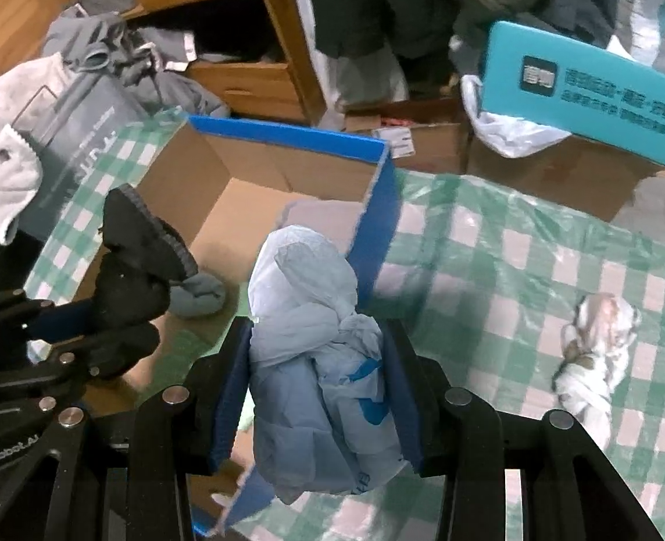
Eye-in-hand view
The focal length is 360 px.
Prompt: How far apart are point column 586, row 342 and the green-and-white checked cloth @ column 593, row 281 in real space, point to point (meters)? Digits only.
Response: 0.069

Prompt: What depth would a depth sensor at the camera report for the green-and-white checked cloth @ column 593, row 281 (meters)? Digits only.
Response: 0.282

Prompt: please estimate depth for point column 365, row 266
In meters, please. Digits only.
Response: 0.281

Prompt: Measure point column 319, row 433 to point column 160, row 195, straight line. In meters, please. Digits only.
Response: 0.321

Prompt: Please give distance of point column 417, row 458 from the teal box @ column 587, row 101. In meters, please. Digits only.
Response: 0.507

Prompt: How far off is the teal box @ column 587, row 101 from whoever took this picture (meters)? Digits only.
Response: 0.354

